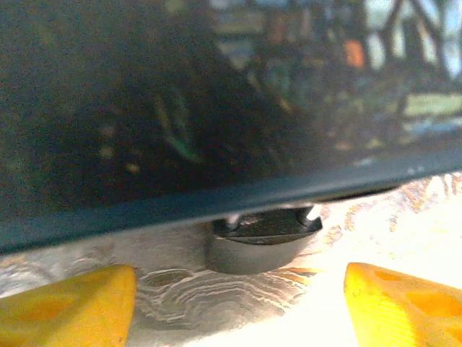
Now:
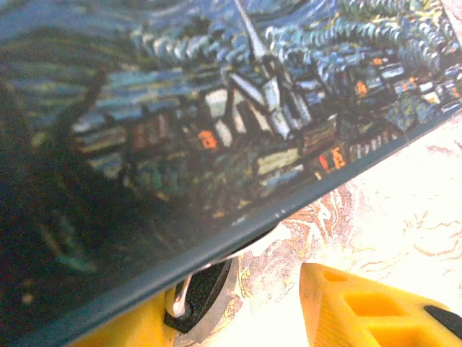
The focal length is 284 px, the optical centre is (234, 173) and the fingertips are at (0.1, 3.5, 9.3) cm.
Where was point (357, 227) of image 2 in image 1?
out of view
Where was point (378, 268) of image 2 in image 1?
out of view
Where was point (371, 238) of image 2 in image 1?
out of view
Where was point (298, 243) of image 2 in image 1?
[414, 192]
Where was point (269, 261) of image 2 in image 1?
[379, 202]
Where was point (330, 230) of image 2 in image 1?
[455, 187]
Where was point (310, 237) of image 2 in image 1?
[430, 190]
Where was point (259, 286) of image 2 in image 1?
[363, 224]
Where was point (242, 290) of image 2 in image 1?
[345, 223]
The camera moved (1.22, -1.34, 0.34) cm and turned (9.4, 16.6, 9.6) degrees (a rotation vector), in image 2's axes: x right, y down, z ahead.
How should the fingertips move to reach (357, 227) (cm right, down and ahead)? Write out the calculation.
In image 1: out of view, so can't triangulate
Estimated depth ~ 15.2 cm
Right of the camera = (x - centre x) * depth / focal length = (357 - 234) * 15.2 / 284 = 6.6 cm
Down from the camera = (y - centre y) * depth / focal length = (227 - 173) * 15.2 / 284 = 2.9 cm
Offset = (right, down, depth) - fingertips = (6.6, 2.9, 15.2) - (0.1, 3.5, 9.3) = (6.5, -0.6, 5.9) cm
If I closed now, would that point be between the fingertips? no
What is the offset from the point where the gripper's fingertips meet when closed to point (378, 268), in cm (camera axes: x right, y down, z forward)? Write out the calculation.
In image 1: out of view, so can't triangulate
Estimated depth ~ 15.2 cm
Right of the camera = (x - centre x) * depth / focal length = (378 - 234) * 15.2 / 284 = 7.7 cm
Down from the camera = (y - centre y) * depth / focal length = (268 - 173) * 15.2 / 284 = 5.1 cm
Offset = (right, down, depth) - fingertips = (7.7, 5.1, 15.2) - (0.1, 3.5, 9.3) = (7.6, 1.6, 5.9) cm
If I closed now, would that point be between the fingertips? no
